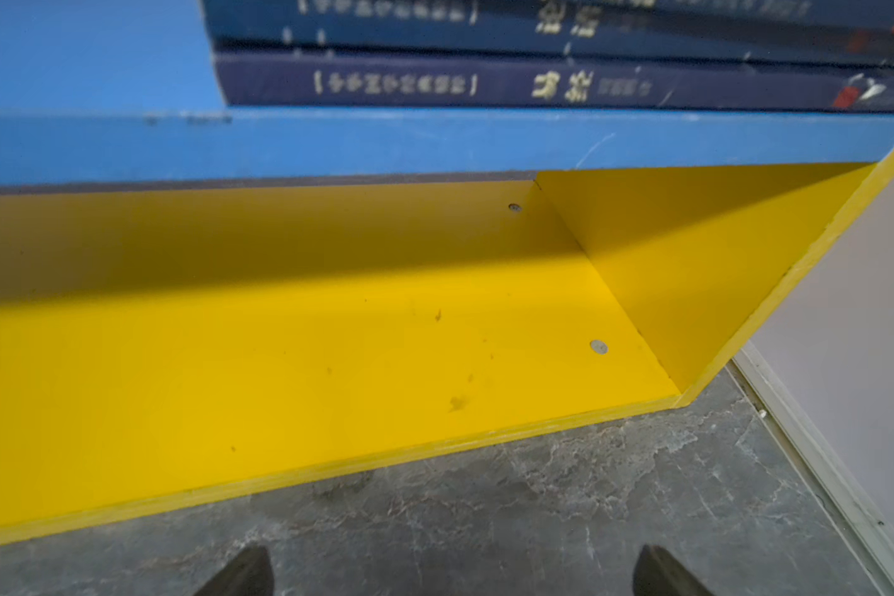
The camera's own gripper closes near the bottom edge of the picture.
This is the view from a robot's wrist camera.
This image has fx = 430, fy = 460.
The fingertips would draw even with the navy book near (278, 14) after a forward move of two centimetres.
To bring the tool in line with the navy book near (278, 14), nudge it left.
